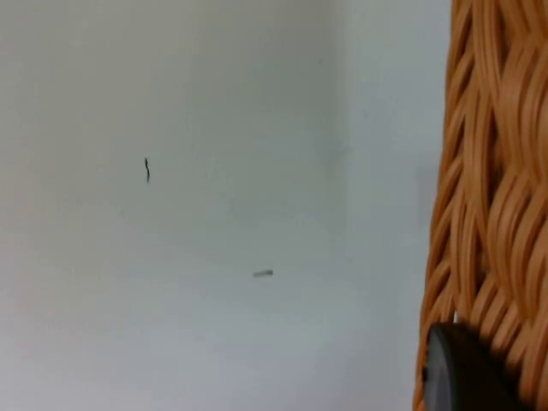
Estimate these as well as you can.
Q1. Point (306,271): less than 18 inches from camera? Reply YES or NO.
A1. YES

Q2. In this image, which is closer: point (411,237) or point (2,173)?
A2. point (2,173)

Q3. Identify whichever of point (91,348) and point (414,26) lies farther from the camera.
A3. point (414,26)

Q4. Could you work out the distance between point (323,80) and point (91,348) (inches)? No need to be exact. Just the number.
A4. 8

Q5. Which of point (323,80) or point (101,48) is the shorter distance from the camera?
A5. point (101,48)

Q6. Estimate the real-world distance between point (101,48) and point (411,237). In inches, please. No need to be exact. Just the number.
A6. 10

